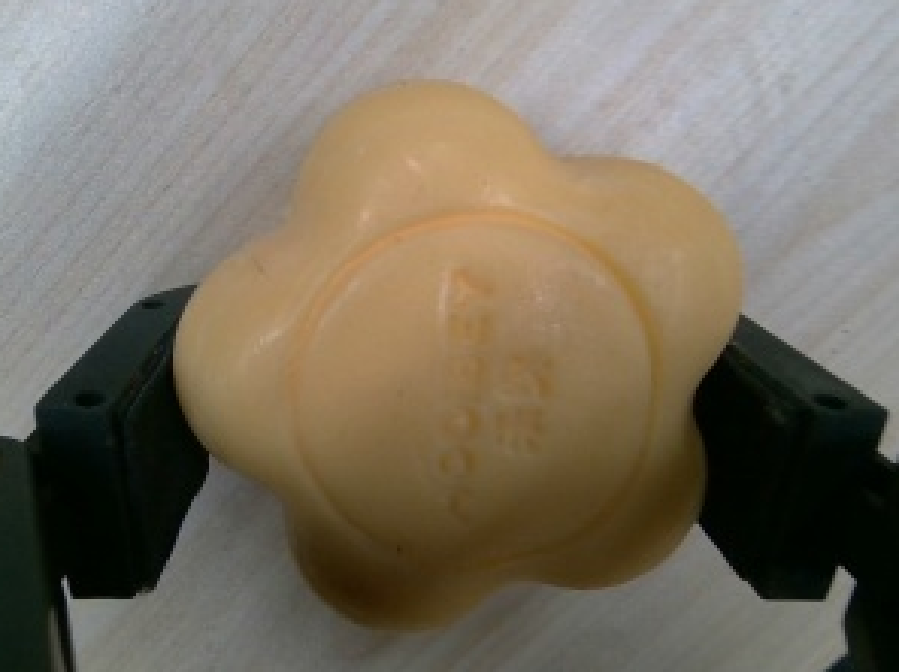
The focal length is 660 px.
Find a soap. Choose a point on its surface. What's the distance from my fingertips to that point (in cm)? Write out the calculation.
Where the fingertips would meet: pixel (443, 345), depth ≈ 11.2 cm
Soap: pixel (449, 346), depth ≈ 6.8 cm
Ahead = object depth - fingertip depth = 6.8 - 11.2 = -4.4 cm
Right of the fingertips ≈ -0.3 cm
Down from the fingertips ≈ -0.1 cm
Distance = sqrt(ahead^2 + right^2 + down^2) = sqrt((-4.4)^2 + (-0.3)^2 + (-0.1)^2) = 4.4 cm
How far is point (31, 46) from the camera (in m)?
0.096
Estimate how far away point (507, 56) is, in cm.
9.9
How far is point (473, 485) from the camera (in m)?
0.072
